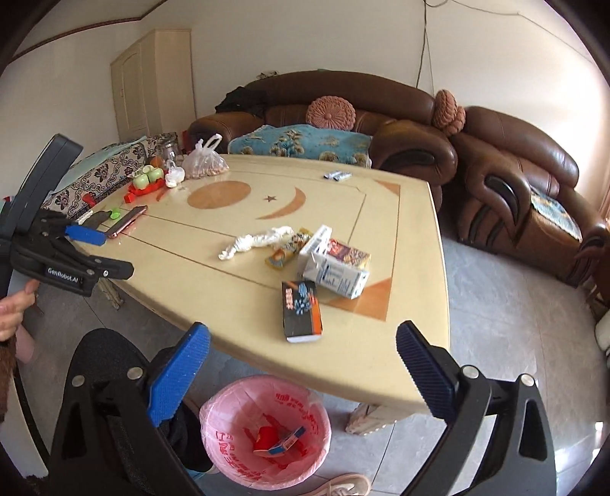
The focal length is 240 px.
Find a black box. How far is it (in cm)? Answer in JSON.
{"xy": [301, 311], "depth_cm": 32.0}
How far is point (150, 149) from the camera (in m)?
1.587
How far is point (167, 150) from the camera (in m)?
0.822
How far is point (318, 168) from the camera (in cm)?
81.7
